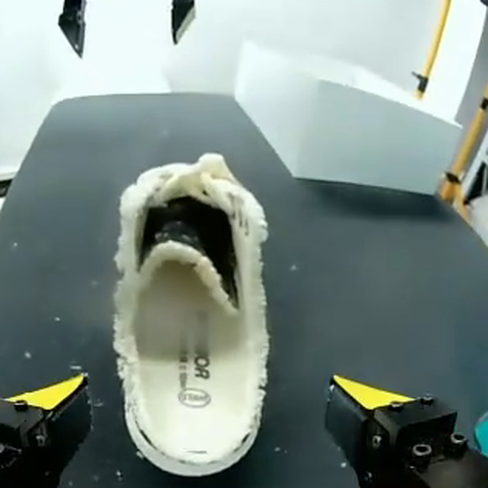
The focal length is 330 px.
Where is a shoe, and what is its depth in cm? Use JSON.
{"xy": [187, 288], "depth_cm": 20.9}
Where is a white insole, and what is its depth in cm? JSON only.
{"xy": [187, 365], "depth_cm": 18.3}
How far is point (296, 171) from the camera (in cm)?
41.4
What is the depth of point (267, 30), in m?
1.187
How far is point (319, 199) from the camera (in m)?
0.386
